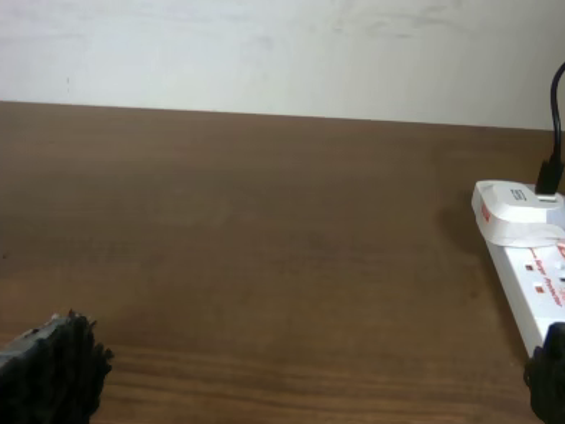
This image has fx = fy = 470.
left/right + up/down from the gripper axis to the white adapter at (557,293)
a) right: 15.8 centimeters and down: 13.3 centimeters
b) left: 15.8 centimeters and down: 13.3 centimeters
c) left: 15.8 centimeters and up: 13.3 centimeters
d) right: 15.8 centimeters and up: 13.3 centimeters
a)
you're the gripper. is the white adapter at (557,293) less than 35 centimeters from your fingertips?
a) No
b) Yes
b)
